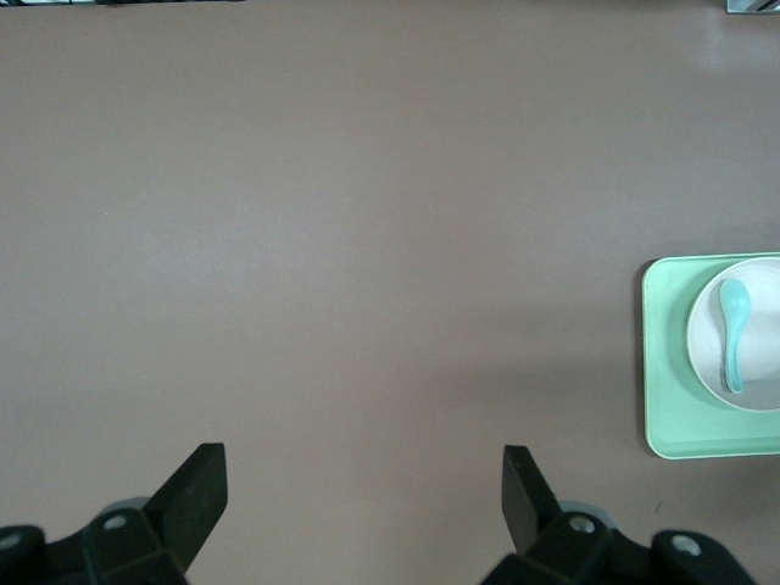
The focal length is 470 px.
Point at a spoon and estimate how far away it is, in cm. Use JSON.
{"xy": [735, 297], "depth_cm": 60.4}
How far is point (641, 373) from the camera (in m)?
0.618
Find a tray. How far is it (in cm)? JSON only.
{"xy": [689, 425], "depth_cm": 62.1}
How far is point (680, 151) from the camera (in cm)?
60.2
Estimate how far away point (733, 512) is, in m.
0.629
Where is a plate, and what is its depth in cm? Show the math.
Pixel: (759, 273)
Edge pixels: (733, 266), (733, 406)
Size in pixels = 406 − 266 = 140 px
Physical size ≈ 18.3 cm
Depth = focal length × physical size ÷ size in pixels = 470 × 18.3 ÷ 140 = 61.4 cm
